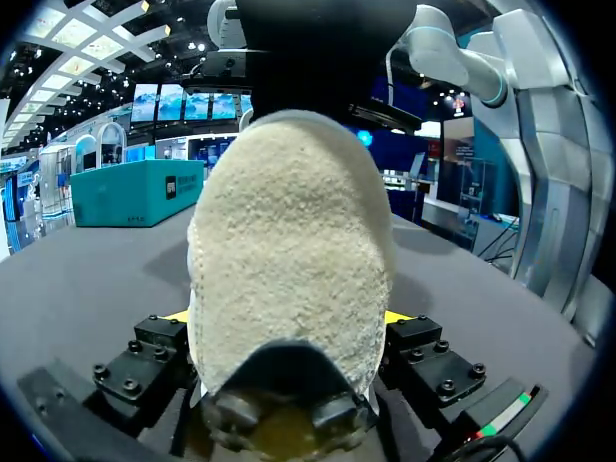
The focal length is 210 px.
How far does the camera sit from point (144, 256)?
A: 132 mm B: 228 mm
B: 228 mm
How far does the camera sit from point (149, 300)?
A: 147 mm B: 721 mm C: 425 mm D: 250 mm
A: 147 mm
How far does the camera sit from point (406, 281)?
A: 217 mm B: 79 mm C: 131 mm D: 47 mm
A: 217 mm
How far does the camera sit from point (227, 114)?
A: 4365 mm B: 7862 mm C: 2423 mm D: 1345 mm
A: 4365 mm
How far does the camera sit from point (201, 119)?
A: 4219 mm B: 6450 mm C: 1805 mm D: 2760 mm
A: 4219 mm
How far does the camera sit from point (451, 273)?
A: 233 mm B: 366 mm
A: 233 mm
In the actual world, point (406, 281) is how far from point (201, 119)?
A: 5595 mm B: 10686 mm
A: 5595 mm
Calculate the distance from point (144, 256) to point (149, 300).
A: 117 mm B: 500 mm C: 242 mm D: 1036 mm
A: 117 mm
